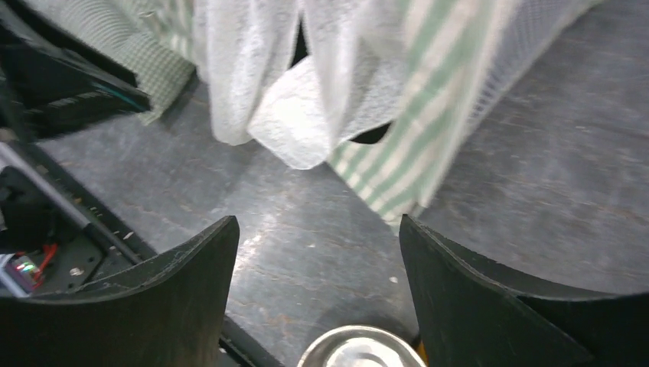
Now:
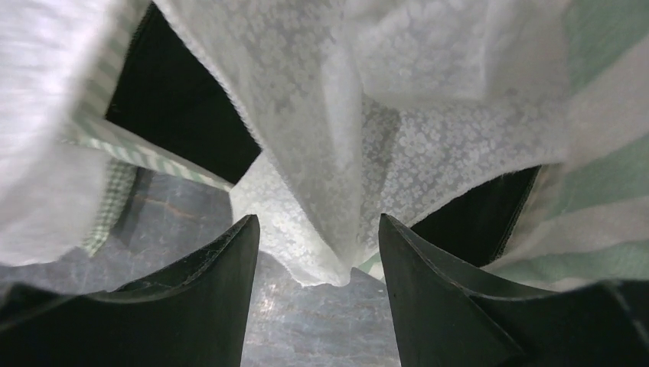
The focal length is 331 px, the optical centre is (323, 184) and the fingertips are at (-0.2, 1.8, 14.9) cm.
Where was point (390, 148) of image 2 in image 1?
[371, 81]
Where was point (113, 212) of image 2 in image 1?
[168, 98]
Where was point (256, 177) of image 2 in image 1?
[291, 79]
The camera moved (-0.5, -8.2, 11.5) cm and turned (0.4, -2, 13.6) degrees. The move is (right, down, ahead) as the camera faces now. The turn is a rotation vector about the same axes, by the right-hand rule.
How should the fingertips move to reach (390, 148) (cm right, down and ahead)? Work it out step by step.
Match in image 1: (371, 81)
Lens distortion: small
Without the rotation = (371, 81) rotated by (-0.4, 2, -13.6) degrees = (357, 73)
Parallax in y = 73 - 148 = -75 px
Pixels from centre = 73 - 184 = -111 px
Depth = (focal length * move down - pixels from centre * move ahead) / parallax = (331 * (-8.2) - (-111) * 11.5) / (-75) = (-2714.2 - (-1276.5)) / (-75) = -1437.7 / (-75) = 19.2 cm
Right of the camera = (x - centre x) * depth / focal length = (390 - 323) * 19.2 / 331 = 3.9 cm
Down from the camera = (y - centre y) * depth / focal length = (148 - 184) * 19.2 / 331 = -2.1 cm
Offset = (right, down, depth) - fingertips = (3.9, -2.1, 19.2) - (-0.2, 1.8, 14.9) = (4.1, -3.9, 4.3) cm
Between the fingers? no
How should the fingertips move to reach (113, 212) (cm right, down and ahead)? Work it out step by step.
Match in image 1: (168, 98)
Lens distortion: small
Without the rotation = (168, 98) rotated by (-0.4, 2, -13.6) degrees = (167, 139)
Parallax in y = 139 - 212 = -73 px
Pixels from centre = 139 - 184 = -45 px
Depth = (focal length * move down - pixels from centre * move ahead) / parallax = (331 * (-8.2) - (-45) * 11.5) / (-73) = (-2714.2 - (-517.5)) / (-73) = -2196.7 / (-73) = 30.1 cm
Right of the camera ~ -19.3 cm
Down from the camera ~ 2.6 cm
Offset = (right, down, depth) - fingertips = (-19.3, 2.6, 30.1) - (-0.2, 1.8, 14.9) = (-19.1, 0.8, 15.2) cm
Between the fingers? no
